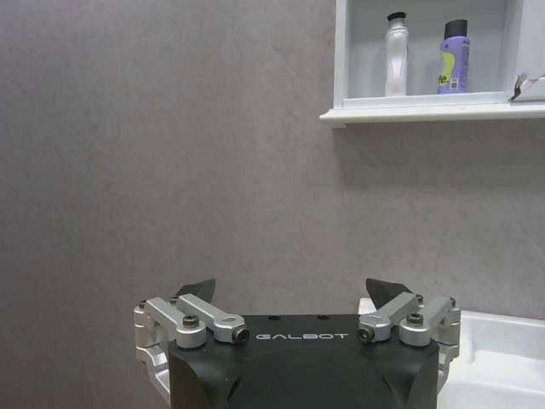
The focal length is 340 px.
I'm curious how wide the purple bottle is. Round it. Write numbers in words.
Four centimetres.
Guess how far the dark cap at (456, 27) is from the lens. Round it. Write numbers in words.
Fifty-four centimetres.
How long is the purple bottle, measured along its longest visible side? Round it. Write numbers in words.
Twelve centimetres.
